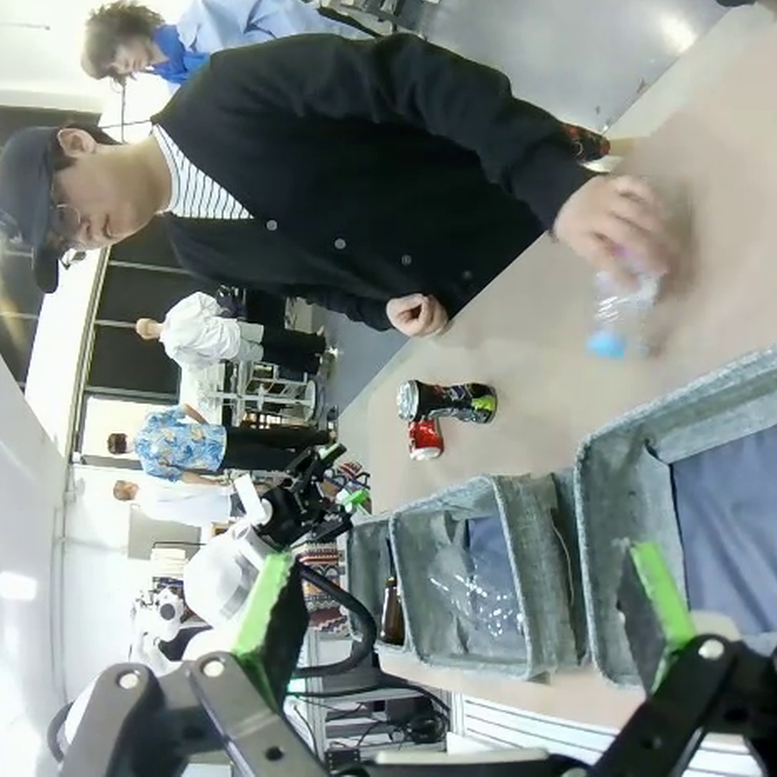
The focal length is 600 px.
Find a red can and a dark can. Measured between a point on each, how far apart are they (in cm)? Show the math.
Red can: at (426, 439), depth ≈ 96.5 cm
Dark can: at (467, 402), depth ≈ 81.7 cm
Gap across the image ≈ 8.8 cm
Depth gap = 96.5 - 81.7 = 14.8 cm
Straight-line distance = √(gap across the image² + depth gap²) = √(8.8² + 14.8²) = 17.2 cm
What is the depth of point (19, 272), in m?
5.072
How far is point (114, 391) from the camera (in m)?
5.674
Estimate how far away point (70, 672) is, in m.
4.248
